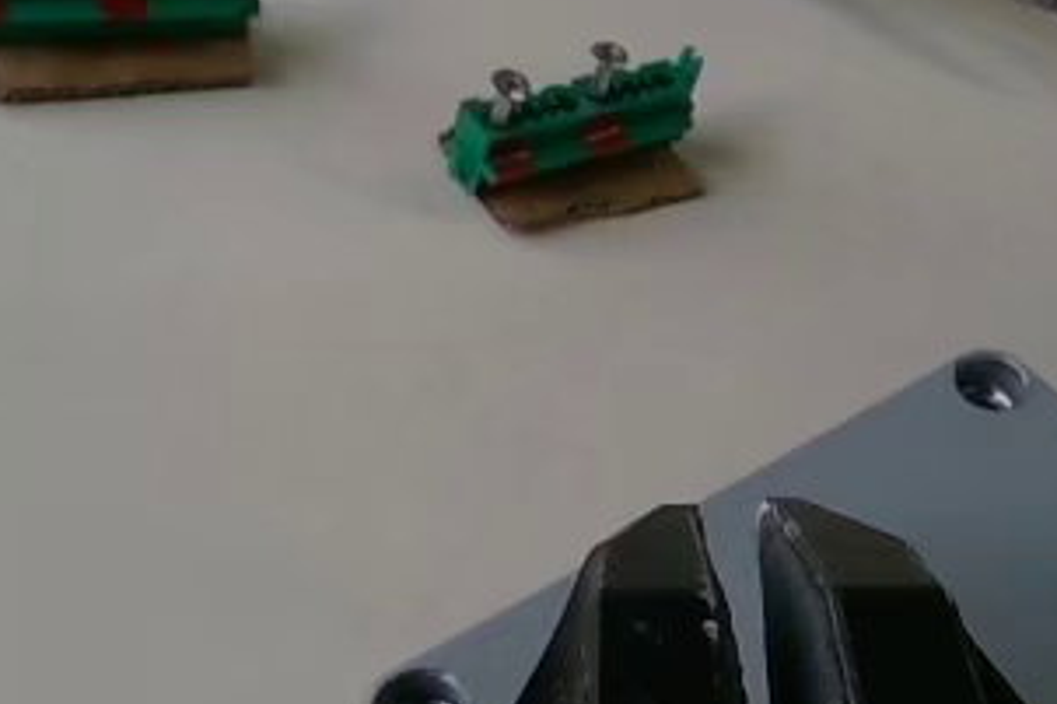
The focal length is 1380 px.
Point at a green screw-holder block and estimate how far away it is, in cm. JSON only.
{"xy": [561, 131], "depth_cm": 22.8}
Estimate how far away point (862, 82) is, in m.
0.277
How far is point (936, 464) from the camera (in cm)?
12.9
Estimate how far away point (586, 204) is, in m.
0.235
